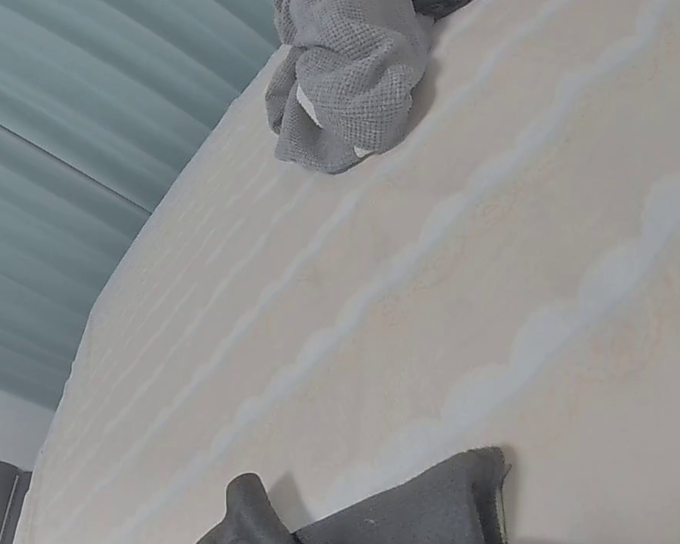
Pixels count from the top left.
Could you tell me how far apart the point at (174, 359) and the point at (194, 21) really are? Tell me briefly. Straight line: 1281 mm.
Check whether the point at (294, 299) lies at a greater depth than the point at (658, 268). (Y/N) Y
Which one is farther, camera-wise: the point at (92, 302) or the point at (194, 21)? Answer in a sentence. It's the point at (92, 302).
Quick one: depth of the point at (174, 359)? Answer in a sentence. The depth is 343 mm.
